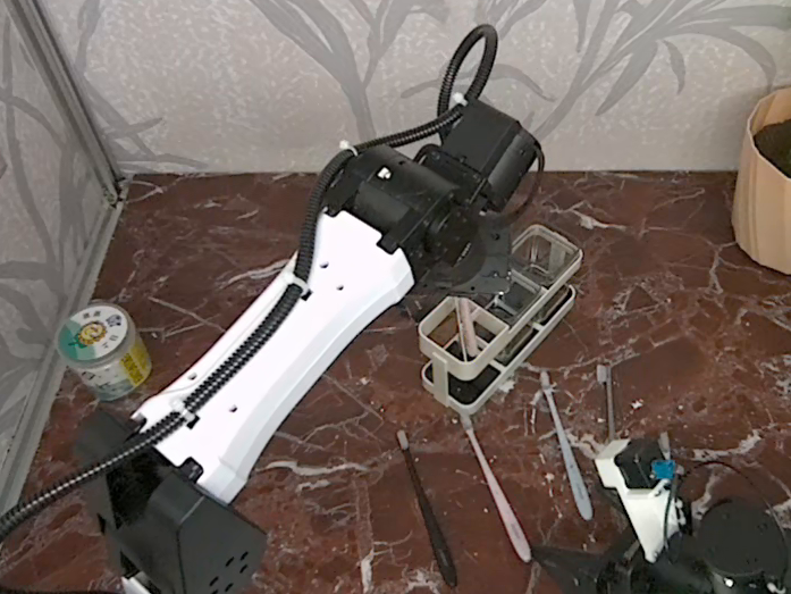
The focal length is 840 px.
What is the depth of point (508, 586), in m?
0.863
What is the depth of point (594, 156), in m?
1.251
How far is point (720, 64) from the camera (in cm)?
113.4
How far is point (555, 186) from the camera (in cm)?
124.2
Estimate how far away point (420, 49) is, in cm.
111.2
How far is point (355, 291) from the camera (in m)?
0.507
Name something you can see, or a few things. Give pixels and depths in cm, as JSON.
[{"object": "black toothbrush", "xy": [448, 562], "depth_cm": 87.7}, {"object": "pink toothbrush near holder", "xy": [518, 535], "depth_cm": 88.6}, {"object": "peach ribbed flower pot", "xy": [782, 218], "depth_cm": 102.2}]
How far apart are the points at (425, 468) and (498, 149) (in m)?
0.476
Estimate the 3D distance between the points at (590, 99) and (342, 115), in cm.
35.2
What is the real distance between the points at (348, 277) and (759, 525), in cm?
33.8
